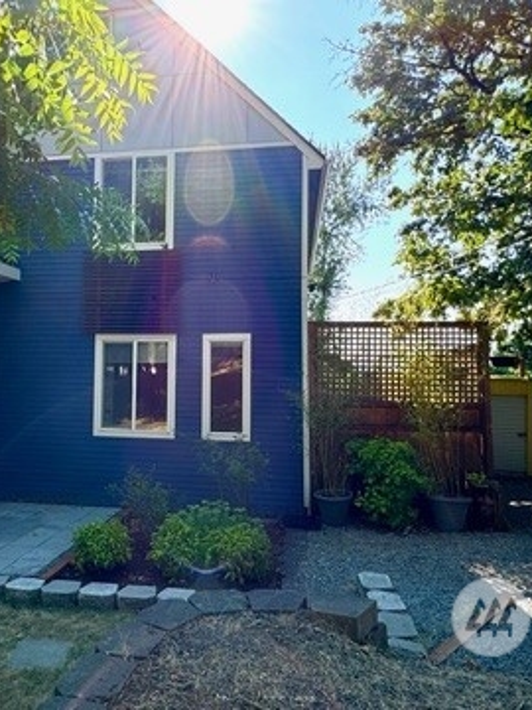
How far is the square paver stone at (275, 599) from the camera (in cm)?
377.7
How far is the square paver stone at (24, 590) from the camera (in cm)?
483.2
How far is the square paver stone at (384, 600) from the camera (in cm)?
477.3
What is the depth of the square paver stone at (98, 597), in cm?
471.9
